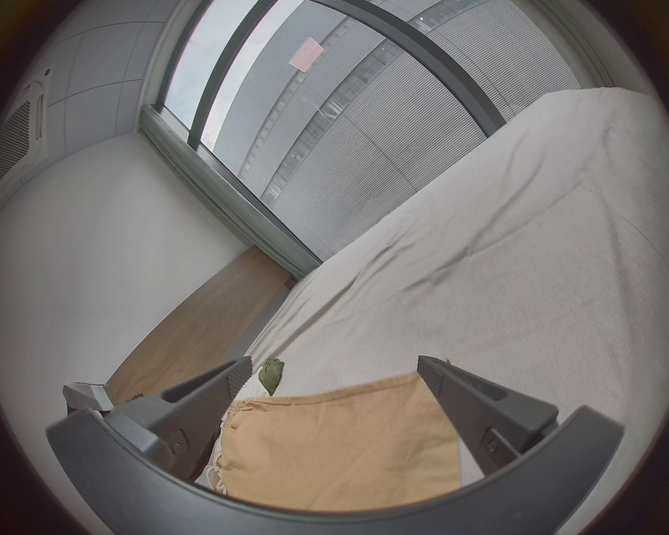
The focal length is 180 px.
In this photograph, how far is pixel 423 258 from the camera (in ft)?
1.087

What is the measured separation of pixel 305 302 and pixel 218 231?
105.7cm

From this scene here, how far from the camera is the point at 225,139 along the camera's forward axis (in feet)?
3.632

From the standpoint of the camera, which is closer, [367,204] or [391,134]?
[391,134]

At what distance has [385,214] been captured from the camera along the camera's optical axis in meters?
1.023

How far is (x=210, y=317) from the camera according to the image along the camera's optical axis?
903 mm

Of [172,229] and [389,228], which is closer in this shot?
[389,228]

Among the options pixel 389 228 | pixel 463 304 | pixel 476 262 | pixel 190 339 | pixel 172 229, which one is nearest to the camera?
pixel 463 304

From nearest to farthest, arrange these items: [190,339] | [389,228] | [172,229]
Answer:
[389,228]
[190,339]
[172,229]

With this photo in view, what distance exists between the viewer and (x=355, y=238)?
46.06 inches

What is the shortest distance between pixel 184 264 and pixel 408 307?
1334 mm

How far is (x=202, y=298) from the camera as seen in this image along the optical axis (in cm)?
92.9

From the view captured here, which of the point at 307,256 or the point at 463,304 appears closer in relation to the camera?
the point at 463,304

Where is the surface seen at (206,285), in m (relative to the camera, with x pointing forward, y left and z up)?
(0.984, 0.796, -0.109)

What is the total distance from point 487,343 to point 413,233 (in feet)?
1.214

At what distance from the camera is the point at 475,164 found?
440 mm

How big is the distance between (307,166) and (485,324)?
1183 millimetres

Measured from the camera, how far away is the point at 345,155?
933 mm

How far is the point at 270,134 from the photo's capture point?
1.001m

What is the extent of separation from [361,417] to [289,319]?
2.101 feet

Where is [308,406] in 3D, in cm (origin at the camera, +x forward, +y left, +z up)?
(25.3, 4.2, -22.9)

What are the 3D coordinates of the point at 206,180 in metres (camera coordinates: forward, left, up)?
(1.090, 0.956, 0.655)

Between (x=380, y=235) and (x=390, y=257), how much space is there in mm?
257
